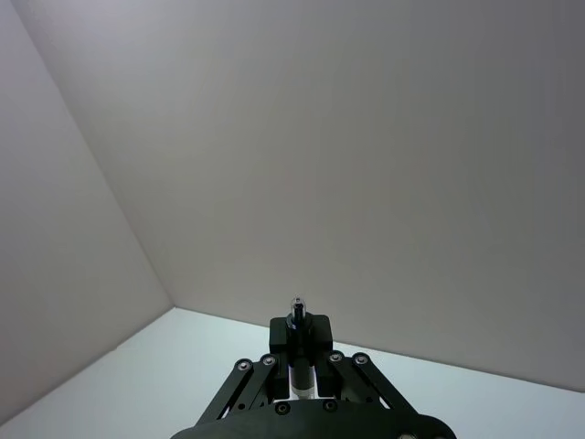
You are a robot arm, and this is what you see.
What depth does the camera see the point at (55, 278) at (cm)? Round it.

From the lens, the point at (55, 278) is about 72 cm away.

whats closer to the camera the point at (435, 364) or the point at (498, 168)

Of the point at (435, 364) and the point at (498, 168), the camera is closer to the point at (498, 168).

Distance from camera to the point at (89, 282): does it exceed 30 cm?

Yes

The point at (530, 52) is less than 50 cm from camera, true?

Yes

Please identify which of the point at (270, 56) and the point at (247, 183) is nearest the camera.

Measured from the camera, the closer of the point at (270, 56) and the point at (247, 183) is the point at (270, 56).

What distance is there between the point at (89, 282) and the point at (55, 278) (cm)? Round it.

The vector from the point at (89, 282) to the point at (55, 278) has a length of 7 cm.

